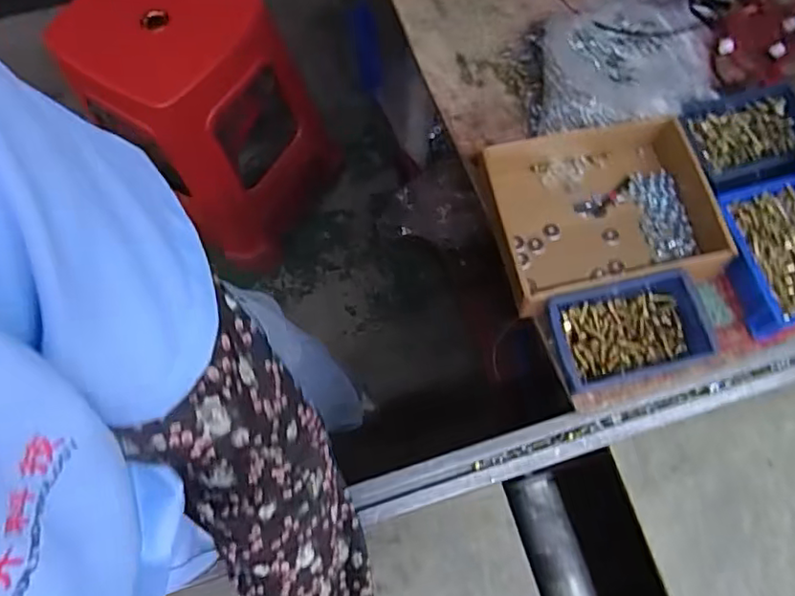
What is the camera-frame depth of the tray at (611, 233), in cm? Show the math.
Edges: (496, 234), (711, 187)
Real size across the line of sight ≈ 23.0 cm
Size in pixels = √((711 − 496)² + (234 − 187)²) = 220 px
Focal length ≈ 600 px
Distance from the camera = focal length × real size ÷ size in pixels = 600 × 23.0 ÷ 220 = 62.7 cm
